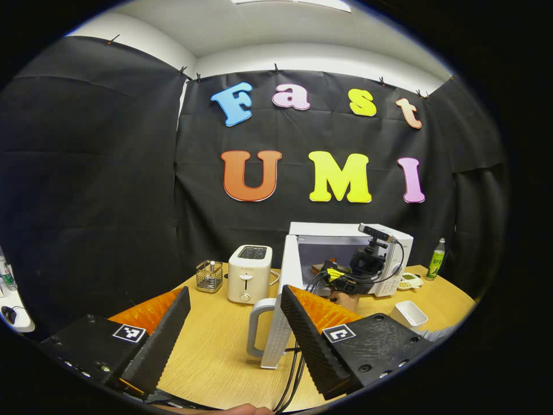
Would the spot at pixel (367, 273) be more than 7 inches from the camera in this shot? Yes
Depth order question: does the spot at pixel (220, 336) come after the spot at pixel (110, 298) going away from the camera? No
camera distance: the spot at pixel (94, 206) less than the spot at pixel (313, 189)? Yes
How far from the camera would you say the spot at pixel (208, 185) is (inches)? Just the number. 36.1
Give me the direct distance from the spot at pixel (367, 273) to the spot at pixel (313, 189). I need it in inches. Just the number. 26.0
